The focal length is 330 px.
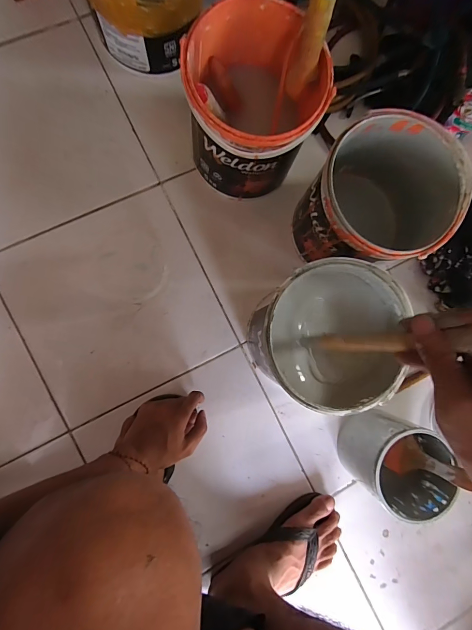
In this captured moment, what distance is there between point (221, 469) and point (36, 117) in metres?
0.634

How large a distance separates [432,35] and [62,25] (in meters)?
0.609

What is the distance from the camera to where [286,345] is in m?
0.416

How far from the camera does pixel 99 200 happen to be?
0.544 m

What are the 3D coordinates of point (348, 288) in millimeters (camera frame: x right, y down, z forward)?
(142, -32, 407)

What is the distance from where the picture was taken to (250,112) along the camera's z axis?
1.654ft

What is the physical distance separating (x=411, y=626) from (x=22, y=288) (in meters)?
0.846

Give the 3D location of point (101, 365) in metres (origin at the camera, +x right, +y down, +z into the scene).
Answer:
(-0.214, 0.081, 0.535)

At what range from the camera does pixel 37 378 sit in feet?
1.745

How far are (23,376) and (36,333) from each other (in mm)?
72

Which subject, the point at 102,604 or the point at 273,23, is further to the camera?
the point at 273,23

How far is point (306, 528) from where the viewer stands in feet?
1.664

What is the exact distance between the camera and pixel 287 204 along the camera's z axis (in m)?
0.569

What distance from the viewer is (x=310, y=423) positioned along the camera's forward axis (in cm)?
55.0

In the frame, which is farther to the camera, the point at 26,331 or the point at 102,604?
the point at 26,331

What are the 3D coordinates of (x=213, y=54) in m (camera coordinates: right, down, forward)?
(-0.028, -0.343, 0.442)

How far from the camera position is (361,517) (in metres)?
0.549

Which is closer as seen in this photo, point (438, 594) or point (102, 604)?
point (102, 604)

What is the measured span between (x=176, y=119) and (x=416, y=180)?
39.7 centimetres

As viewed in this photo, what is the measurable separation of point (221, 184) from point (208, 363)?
28.9cm

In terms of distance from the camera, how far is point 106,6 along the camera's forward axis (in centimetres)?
44.1

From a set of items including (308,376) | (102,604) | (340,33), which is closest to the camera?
(102,604)

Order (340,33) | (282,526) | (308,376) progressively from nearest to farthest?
(308,376) < (282,526) < (340,33)
